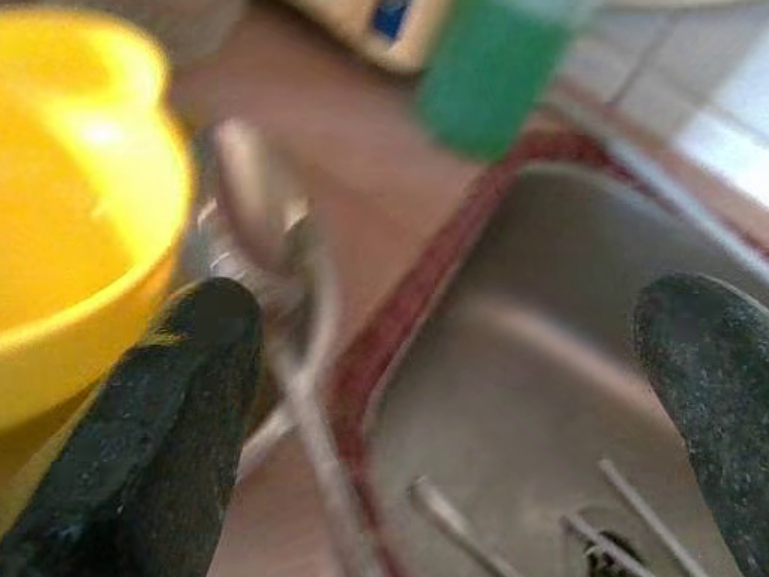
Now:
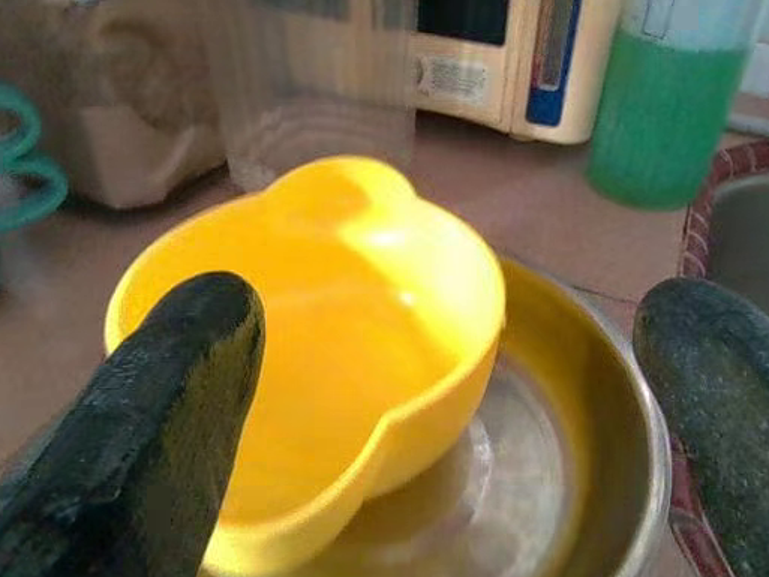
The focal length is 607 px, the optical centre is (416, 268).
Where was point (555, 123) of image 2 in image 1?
[393, 41]
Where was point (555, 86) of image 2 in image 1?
[401, 1]
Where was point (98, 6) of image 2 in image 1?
out of view
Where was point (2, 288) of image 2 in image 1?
out of view
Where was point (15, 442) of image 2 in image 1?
out of view
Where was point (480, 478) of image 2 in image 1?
hidden
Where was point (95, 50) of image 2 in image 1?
out of view
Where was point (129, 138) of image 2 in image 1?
out of view
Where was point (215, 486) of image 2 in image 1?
on the gripper
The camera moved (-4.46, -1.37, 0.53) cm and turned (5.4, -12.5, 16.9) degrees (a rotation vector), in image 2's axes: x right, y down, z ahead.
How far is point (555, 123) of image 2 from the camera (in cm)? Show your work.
Same point in image 1: (393, 41)
Lens distortion: small
Corrected for the turn = (393, 41) rotated by (-5.4, 12.5, -16.9) degrees = (468, 100)
Shift in x = 468 - 555 = -87 px
Pixels from centre = 468 - 416 = 52 px
Depth = (focal length * move right - pixels from centre * move ahead) / shift = (607 * (-4.46) - 52 * 0.53) / (-87) = (-2707.22 - 27.56) / (-87) = -2734.78 / (-87) = 31.4 cm
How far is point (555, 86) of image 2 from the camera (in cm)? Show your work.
Same point in image 1: (401, 1)
Lens distortion: small
Corrected for the turn = (401, 1) rotated by (-5.4, 12.5, -16.9) degrees = (464, 61)
Shift in x = 464 - 555 = -91 px
Pixels from centre = 464 - 416 = 48 px
Depth = (focal length * move right - pixels from centre * move ahead) / shift = (607 * (-4.46) - 48 * 0.53) / (-91) = (-2707.22 - 25.44) / (-91) = -2732.66 / (-91) = 30.0 cm
